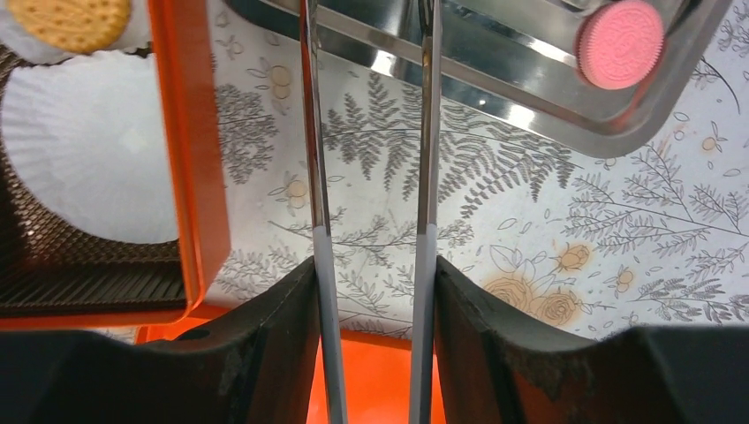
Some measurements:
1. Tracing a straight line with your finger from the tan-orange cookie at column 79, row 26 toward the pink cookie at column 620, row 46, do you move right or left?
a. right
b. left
a
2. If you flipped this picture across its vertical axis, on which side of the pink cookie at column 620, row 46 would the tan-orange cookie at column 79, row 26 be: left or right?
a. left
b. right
b
